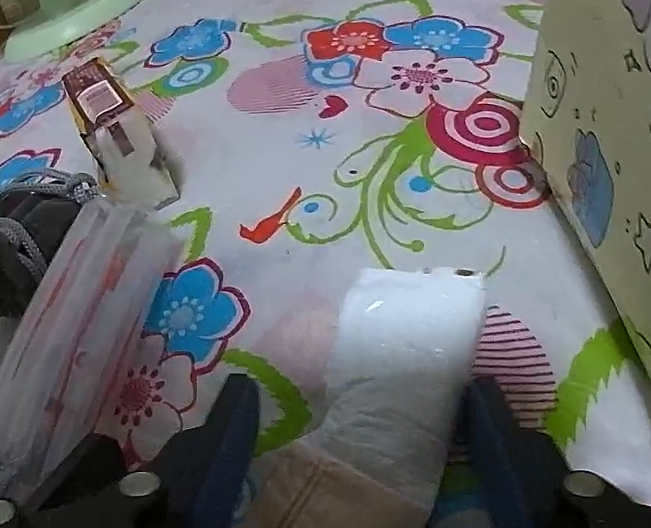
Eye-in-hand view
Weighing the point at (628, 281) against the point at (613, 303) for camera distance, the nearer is the point at (628, 281).
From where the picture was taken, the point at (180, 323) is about 155 mm away.
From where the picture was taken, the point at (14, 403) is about 107 mm away.
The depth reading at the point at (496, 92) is 217 mm.
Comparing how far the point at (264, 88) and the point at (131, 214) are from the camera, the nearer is the point at (131, 214).
